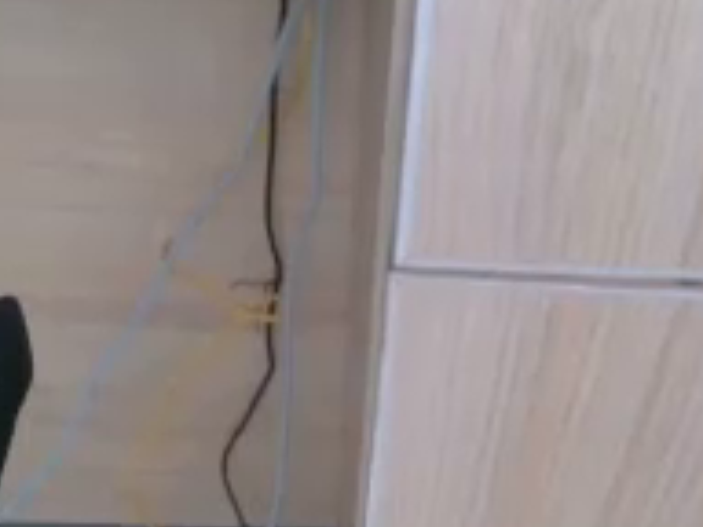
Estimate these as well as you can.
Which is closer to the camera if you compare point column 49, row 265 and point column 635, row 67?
point column 635, row 67
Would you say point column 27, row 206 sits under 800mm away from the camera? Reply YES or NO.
NO
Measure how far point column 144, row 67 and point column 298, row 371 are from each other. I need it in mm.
329mm
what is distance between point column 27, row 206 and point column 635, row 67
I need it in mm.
803mm
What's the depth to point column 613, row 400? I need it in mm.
379mm
